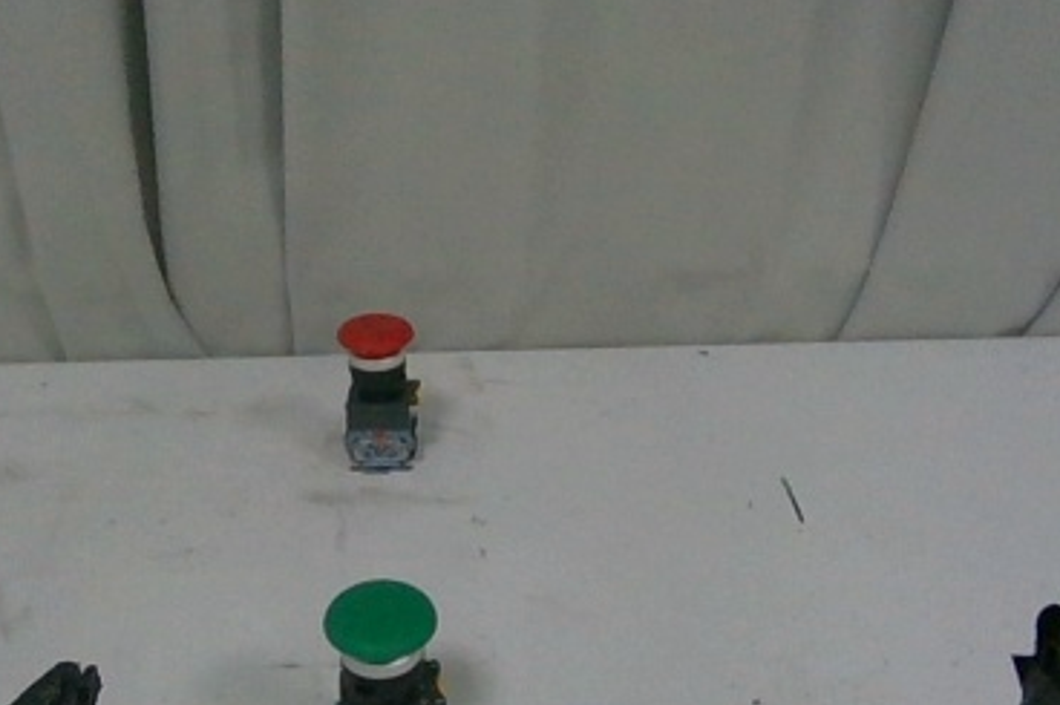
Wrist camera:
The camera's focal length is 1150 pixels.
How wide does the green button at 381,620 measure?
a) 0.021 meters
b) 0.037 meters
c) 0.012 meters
b)
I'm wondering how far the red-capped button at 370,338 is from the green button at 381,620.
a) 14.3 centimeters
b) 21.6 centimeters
b)
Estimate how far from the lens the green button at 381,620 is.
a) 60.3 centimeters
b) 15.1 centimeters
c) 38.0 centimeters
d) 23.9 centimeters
c)
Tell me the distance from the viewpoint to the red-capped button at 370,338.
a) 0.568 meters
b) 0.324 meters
a)
